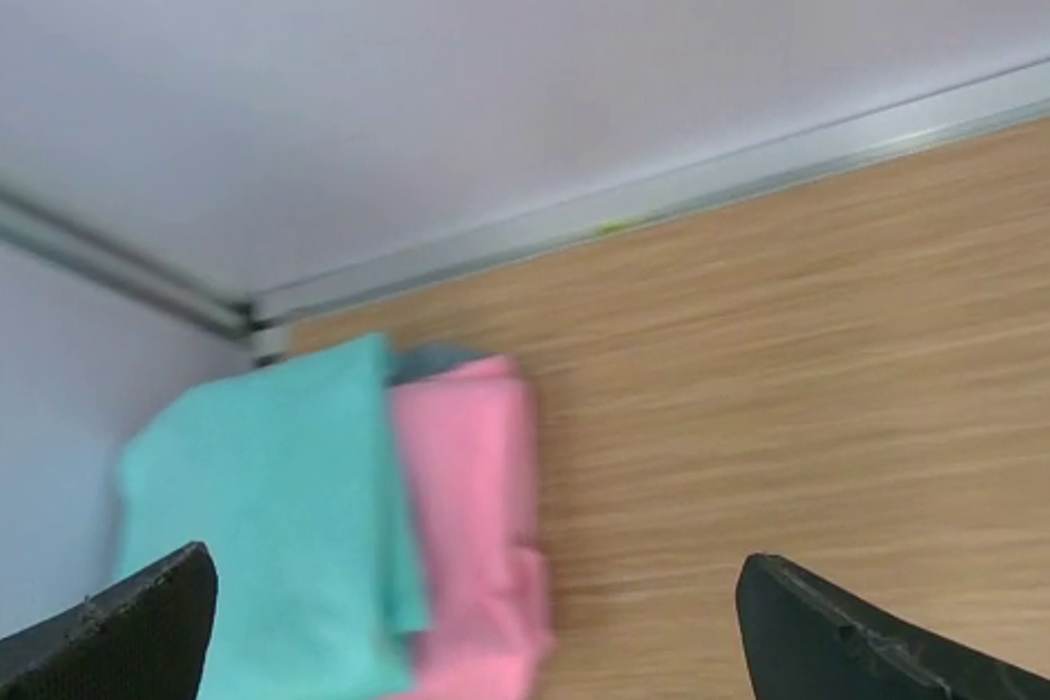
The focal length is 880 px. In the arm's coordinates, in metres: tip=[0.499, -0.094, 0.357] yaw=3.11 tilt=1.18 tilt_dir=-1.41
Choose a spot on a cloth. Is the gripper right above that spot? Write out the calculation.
Cloth: at (270, 469)
Going straight down, the gripper lands at: (761, 657)
Gap right in the image ~ -0.234 m
Gap up in the image ~ 0.100 m
Image right, in the arm's axes = (cos(yaw), sin(yaw)) = (cos(3.11), sin(3.11)) = (-1.000, 0.032)
Image up, in the arm's axes = (-sin(yaw), cos(yaw)) = (-0.032, -1.000)
Move = gap right * image right + gap up * image up = -0.234 * (-1.000, 0.032) + 0.100 * (-0.032, -1.000) = (0.231, -0.107) m
Target = tip + move = (0.499, -0.094) + (0.231, -0.107) = (0.730, -0.201) m
Distance to move = sqrt(0.231**2 + (-0.107)**2) = 0.255 m
Lined up (within 0.02 m)? 0.255 >= 0.02, so no
